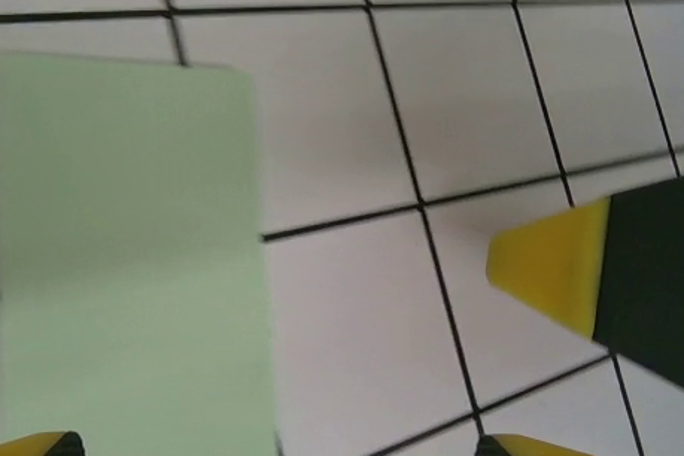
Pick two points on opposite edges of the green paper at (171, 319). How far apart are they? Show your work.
Actual span ≈ 9.8 cm
Edge pixels: (1, 332), (267, 312)
Span in the image = sqrt((267 - 1)^2 + (332 - 312)^2) = 267 px
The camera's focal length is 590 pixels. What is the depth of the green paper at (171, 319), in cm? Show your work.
Depth = focal length * actual span / span in the image = 590 * 9.8 / 267 = 21.7 cm
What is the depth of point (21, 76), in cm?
21.6
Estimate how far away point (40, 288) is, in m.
0.207
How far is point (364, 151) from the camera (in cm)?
27.1
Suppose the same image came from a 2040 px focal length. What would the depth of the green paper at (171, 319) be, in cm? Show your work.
Depth = focal length * actual span / span in the image = 2040 * 9.8 / 267 = 74.9 cm
